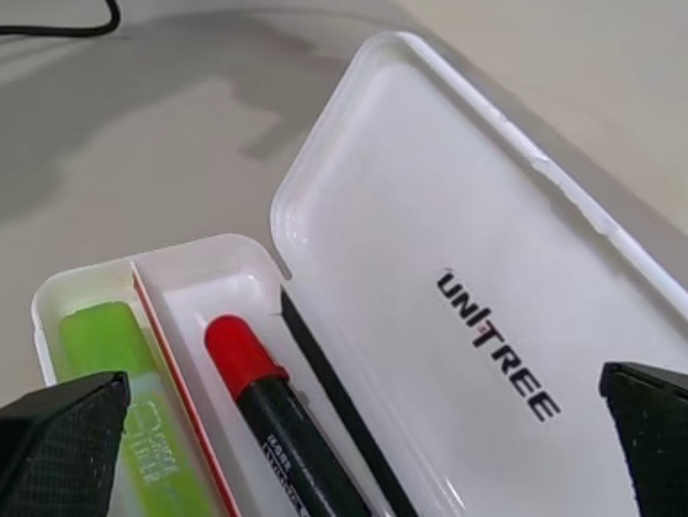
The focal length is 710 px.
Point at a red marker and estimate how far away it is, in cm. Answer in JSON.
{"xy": [318, 496], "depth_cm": 20.2}
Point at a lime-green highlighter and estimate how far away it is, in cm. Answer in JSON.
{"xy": [150, 466], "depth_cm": 20.4}
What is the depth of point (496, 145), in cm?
19.6
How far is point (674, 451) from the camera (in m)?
0.084
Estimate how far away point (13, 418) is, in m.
0.078
